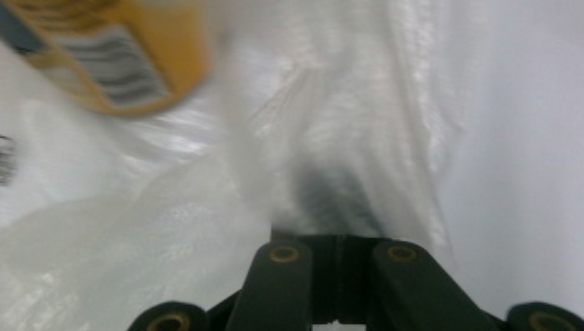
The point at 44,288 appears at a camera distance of 9.8 centimeters.
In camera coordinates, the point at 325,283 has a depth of 7.9 centimeters.
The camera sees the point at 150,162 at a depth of 11.1 centimeters.
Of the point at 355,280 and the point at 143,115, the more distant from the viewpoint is the point at 143,115.
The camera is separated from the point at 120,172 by 11.2 centimeters.
